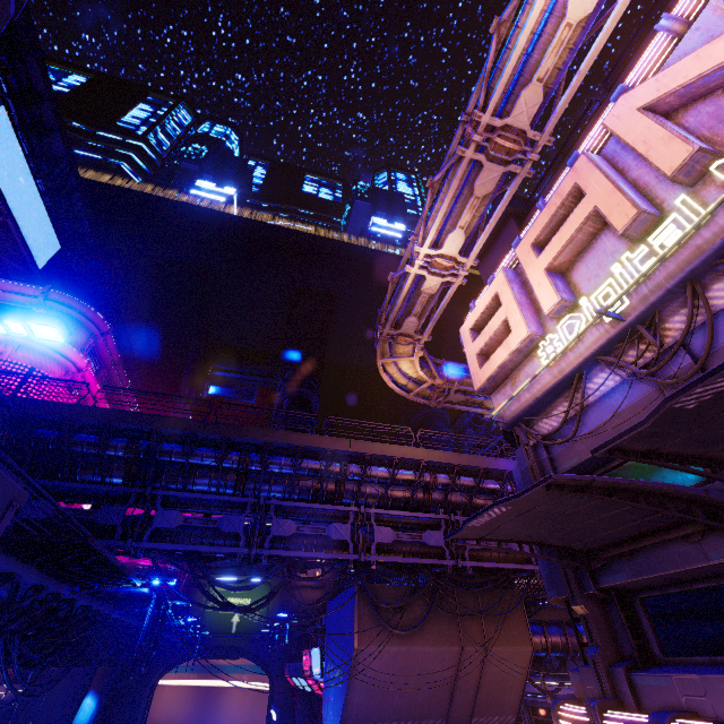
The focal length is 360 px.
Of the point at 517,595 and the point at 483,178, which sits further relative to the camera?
the point at 517,595

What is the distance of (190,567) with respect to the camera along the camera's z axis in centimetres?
1572

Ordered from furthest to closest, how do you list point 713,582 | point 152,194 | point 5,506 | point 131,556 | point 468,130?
point 152,194 > point 131,556 > point 468,130 > point 713,582 > point 5,506

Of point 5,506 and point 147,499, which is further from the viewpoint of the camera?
point 147,499

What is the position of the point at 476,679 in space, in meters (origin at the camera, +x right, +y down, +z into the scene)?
(6.11, 16.87, 19.25)

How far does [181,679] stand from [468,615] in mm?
70220

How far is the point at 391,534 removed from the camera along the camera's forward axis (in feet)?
59.5

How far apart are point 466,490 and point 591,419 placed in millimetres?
11098

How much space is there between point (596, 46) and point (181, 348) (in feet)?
229

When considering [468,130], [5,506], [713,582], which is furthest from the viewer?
[468,130]

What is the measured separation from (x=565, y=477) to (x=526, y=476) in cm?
689

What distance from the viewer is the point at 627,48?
14461mm

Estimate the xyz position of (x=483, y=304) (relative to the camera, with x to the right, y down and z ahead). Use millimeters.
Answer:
(4735, -2224, 14094)

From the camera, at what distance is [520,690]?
65.3ft

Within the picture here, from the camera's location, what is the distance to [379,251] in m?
78.6

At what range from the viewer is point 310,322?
238 feet

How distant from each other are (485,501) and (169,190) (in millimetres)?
85801

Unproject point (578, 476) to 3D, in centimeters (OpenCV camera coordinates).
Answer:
(370, 196, 618)

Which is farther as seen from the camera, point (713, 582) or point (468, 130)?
point (468, 130)

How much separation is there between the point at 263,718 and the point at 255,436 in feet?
167

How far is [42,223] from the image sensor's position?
3441 centimetres

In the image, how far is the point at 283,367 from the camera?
70.9m

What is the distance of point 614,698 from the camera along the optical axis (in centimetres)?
824
